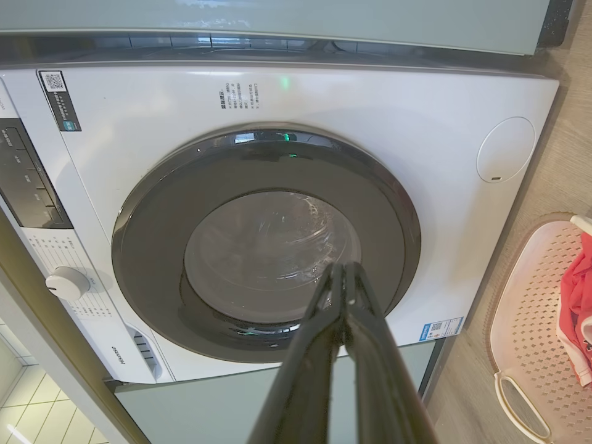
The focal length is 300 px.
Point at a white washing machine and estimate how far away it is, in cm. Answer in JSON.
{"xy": [196, 177], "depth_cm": 39.3}
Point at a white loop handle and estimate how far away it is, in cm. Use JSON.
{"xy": [511, 414], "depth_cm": 42.2}
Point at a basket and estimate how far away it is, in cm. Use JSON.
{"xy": [528, 352], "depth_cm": 48.2}
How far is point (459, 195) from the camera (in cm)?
53.6
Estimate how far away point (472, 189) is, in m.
0.54
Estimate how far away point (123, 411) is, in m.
0.69
